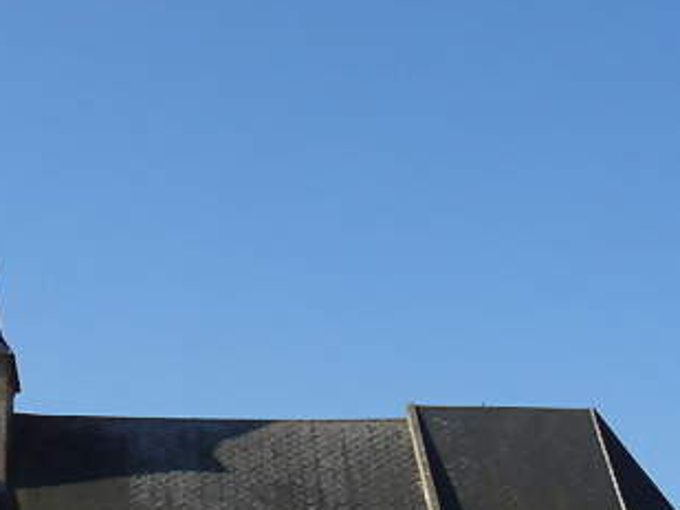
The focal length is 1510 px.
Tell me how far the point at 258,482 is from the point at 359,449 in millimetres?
2944

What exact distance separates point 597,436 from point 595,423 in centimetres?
49

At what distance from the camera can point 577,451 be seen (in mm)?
38077

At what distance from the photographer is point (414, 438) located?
123 feet

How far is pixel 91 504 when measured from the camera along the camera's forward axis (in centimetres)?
3445

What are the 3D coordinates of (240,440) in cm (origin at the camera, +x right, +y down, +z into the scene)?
(-247, 465, 3741)

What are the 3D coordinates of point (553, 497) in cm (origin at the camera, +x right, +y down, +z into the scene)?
(515, 588, 3650)

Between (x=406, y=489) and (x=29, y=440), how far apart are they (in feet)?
30.3

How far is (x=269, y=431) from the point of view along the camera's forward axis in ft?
124

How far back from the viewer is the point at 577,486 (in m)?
37.0

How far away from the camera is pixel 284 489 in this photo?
118 ft

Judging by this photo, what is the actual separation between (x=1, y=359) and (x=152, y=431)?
450cm

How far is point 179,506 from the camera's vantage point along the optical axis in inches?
1376

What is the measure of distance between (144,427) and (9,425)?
3462 millimetres

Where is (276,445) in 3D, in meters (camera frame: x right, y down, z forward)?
(-1.59, 4.76, 37.46)

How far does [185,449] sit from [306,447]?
3.04 metres

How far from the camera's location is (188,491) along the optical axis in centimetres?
3544

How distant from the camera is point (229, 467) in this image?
36.5 metres
